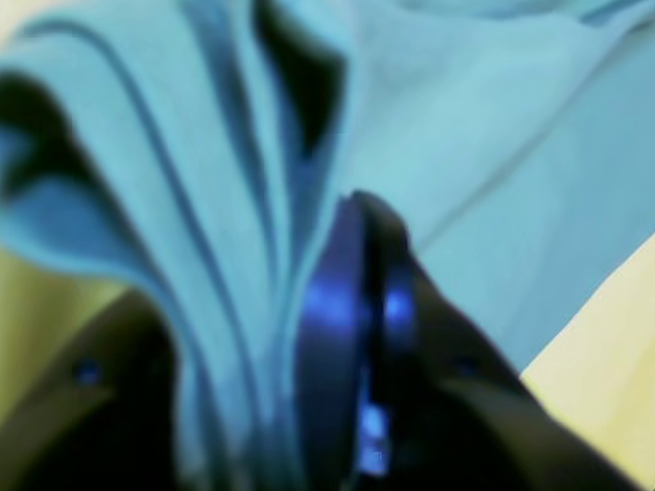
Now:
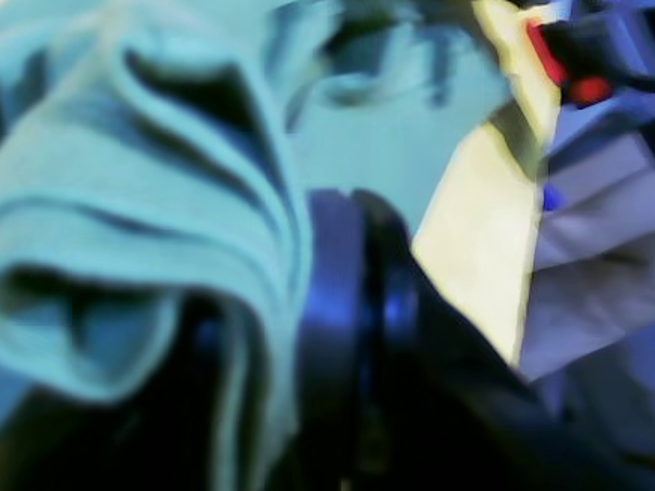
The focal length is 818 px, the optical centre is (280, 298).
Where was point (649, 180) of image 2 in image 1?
out of view
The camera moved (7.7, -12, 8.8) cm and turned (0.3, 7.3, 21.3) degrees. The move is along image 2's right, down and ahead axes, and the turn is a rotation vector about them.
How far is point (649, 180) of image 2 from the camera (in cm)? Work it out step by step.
Match in image 1: out of view, so can't triangulate
Estimated depth: about 126.7 cm
